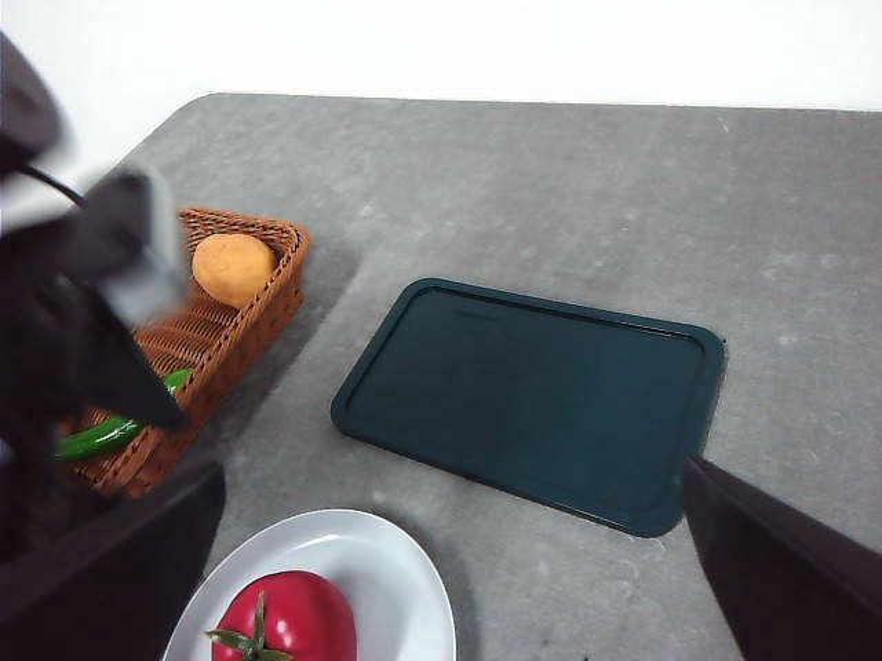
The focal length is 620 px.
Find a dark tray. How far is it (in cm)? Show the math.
Pixel: (531, 400)
Edge pixels: (372, 340), (704, 442)
Size in pixels = sqrt((704 - 372)^2 + (442 - 340)^2) = 347 px
True size ≈ 27.0 cm
Distance from the camera = focal length * true size / size in pixels = 620 * 27.0 / 347 = 48.2 cm
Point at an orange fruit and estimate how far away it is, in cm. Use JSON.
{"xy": [232, 266], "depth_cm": 54.0}
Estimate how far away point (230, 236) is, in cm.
56.1
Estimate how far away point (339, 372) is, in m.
0.525
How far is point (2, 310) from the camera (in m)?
0.224
